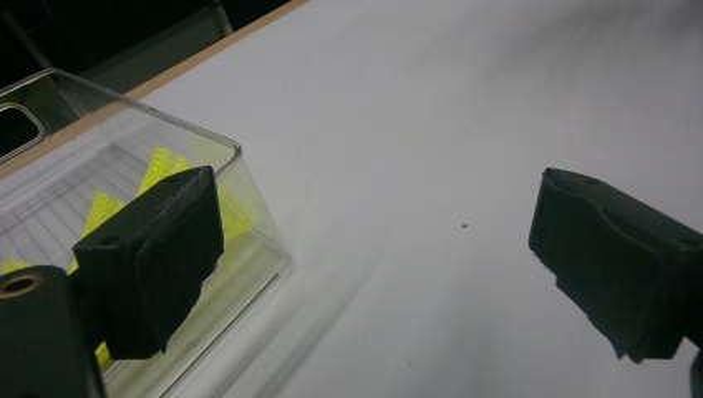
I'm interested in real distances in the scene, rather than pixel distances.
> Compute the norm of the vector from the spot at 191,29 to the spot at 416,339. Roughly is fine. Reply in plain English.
A string stretched from the spot at 191,29 to the spot at 416,339 would measure 194 cm.
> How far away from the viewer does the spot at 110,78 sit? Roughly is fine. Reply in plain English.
The spot at 110,78 has a depth from the camera of 154 cm.
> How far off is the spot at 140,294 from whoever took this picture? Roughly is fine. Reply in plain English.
The spot at 140,294 appears at a camera distance of 6 cm.
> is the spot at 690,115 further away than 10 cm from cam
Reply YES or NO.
YES.
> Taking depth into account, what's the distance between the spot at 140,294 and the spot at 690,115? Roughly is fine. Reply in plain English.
A straight line from the spot at 140,294 to the spot at 690,115 would be 30 cm long.
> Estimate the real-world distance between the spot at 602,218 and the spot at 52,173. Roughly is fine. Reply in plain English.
As the crow flies, the spot at 602,218 to the spot at 52,173 is 41 cm.
